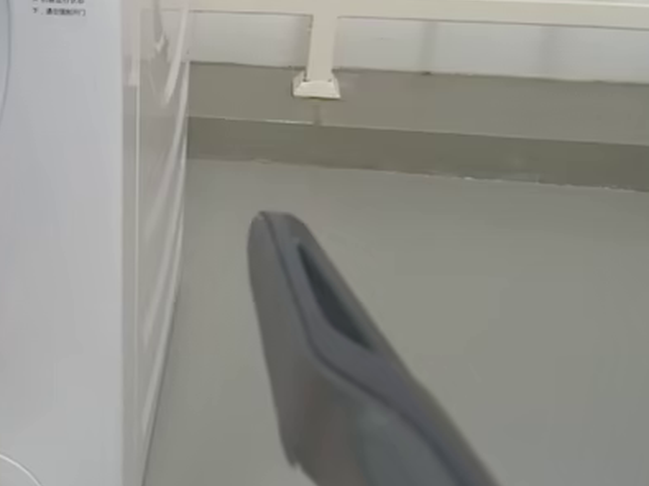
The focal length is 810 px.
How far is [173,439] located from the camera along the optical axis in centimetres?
78.5

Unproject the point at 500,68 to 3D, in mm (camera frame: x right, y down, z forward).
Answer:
(289, -304, 1525)

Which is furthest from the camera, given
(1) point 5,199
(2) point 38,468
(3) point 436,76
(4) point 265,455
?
(3) point 436,76

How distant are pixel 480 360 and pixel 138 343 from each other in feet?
1.545

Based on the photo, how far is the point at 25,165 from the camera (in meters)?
0.442

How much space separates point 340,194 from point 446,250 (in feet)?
0.590

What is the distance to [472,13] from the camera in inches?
53.24

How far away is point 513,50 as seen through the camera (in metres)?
1.511

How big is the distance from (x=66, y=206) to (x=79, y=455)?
0.201 meters

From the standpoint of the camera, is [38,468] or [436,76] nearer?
[38,468]

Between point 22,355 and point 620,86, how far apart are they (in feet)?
4.159

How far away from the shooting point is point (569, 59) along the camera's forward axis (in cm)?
152.7

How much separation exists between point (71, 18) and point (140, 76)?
0.071 m

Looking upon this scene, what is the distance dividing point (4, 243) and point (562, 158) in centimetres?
101.7

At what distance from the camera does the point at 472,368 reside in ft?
3.113

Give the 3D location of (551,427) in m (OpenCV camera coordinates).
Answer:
(0.203, 0.173, 0.887)

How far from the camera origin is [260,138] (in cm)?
129.6

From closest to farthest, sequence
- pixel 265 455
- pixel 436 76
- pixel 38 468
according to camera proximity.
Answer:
pixel 38 468
pixel 265 455
pixel 436 76

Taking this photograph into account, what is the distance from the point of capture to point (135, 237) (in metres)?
0.518

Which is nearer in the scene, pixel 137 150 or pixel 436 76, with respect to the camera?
pixel 137 150

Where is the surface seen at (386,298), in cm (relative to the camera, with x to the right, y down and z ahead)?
(6.6, 6.4, 104.0)

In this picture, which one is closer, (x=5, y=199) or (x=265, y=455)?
(x=5, y=199)

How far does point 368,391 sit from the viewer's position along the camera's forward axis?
0.086 metres
